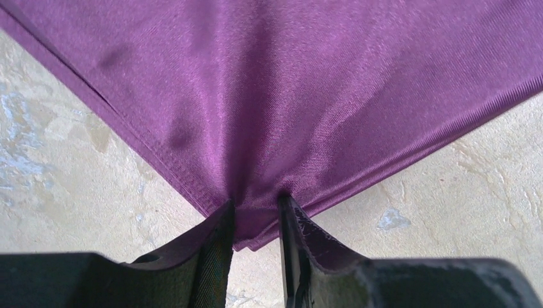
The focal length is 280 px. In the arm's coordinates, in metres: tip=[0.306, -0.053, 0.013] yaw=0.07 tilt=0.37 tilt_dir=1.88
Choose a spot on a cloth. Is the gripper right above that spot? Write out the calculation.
Cloth: pixel (272, 99)
Going straight down, the gripper lands at: (261, 202)
Gap right in the picture ≈ 0.006 m
Gap up in the picture ≈ 0.057 m
Picture right, in the arm's axes = (cos(yaw), sin(yaw)) = (cos(0.07), sin(0.07)) = (0.998, 0.070)
Picture up, in the arm's axes = (-sin(yaw), cos(yaw)) = (-0.070, 0.998)
Move = gap right · picture right + gap up · picture up = 0.006 · (0.998, 0.070) + 0.057 · (-0.070, 0.998) = (0.002, 0.057) m
Target = tip + move = (0.306, -0.053) + (0.002, 0.057) = (0.308, 0.004) m
Distance to move = √(0.002² + 0.057²) = 0.057 m
Lined up (within 0.02 m)? 0.057 ≥ 0.02, so no
